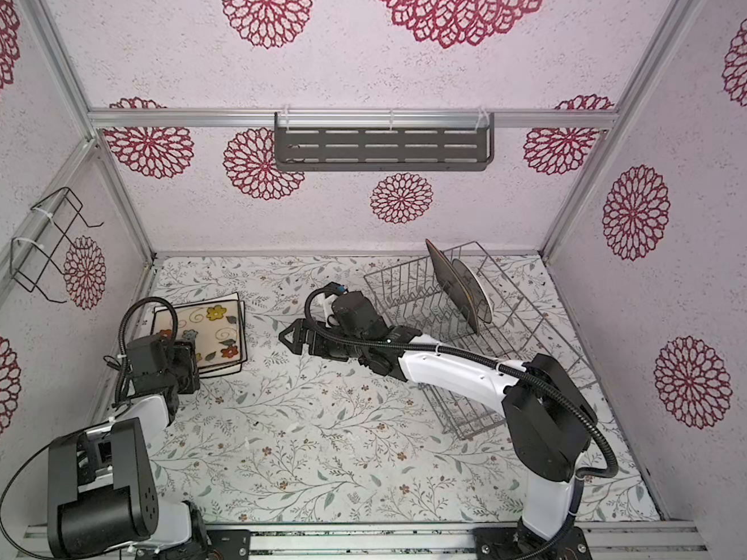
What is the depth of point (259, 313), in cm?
110.4
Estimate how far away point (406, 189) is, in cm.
112.6
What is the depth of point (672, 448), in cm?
83.5
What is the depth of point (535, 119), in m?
0.947
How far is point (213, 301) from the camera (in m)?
1.102
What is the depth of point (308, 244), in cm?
126.2
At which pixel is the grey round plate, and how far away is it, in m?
(475, 289), 0.935 m
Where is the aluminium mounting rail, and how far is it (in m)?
(512, 550), 0.755 m
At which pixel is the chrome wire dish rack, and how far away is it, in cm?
(458, 296), 106.2 cm
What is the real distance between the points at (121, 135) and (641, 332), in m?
1.257
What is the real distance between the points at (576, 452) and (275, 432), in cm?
58.3
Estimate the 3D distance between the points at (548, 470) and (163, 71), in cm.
98.1
